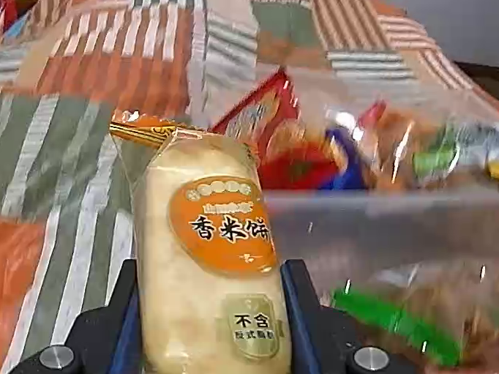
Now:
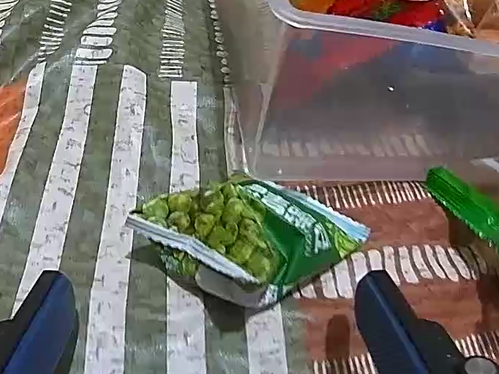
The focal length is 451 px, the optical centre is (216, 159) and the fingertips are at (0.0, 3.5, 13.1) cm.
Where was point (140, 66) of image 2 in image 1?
[129, 211]
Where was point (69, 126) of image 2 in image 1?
[77, 256]
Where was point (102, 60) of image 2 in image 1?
[101, 206]
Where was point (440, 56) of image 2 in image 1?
[343, 206]
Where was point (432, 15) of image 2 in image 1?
[343, 166]
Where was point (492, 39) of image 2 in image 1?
[393, 180]
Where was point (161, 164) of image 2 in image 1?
[144, 285]
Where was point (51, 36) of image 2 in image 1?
[63, 186]
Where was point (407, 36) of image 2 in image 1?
[312, 198]
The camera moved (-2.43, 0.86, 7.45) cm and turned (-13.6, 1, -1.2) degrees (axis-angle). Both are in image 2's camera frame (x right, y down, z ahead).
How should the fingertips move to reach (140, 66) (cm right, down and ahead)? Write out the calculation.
In image 1: (129, 211)
Lens distortion: too large to triangulate
Estimated depth ≈ 20.1 cm
Right of the camera ≈ -3.5 cm
Down from the camera ≈ -4.3 cm
Offset = (right, down, depth) − fingertips = (-3.5, -4.3, 20.1) − (0.0, 3.5, 13.1) = (-3.5, -7.8, 7.0) cm
Between the fingers? no
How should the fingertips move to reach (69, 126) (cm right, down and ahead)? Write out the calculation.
In image 1: (77, 256)
Lens distortion: too large to triangulate
Estimated depth ≈ 18.1 cm
Right of the camera ≈ -6.2 cm
Down from the camera ≈ -1.4 cm
Offset = (right, down, depth) − fingertips = (-6.2, -1.4, 18.1) − (0.0, 3.5, 13.1) = (-6.2, -4.9, 5.0) cm
Between the fingers? no
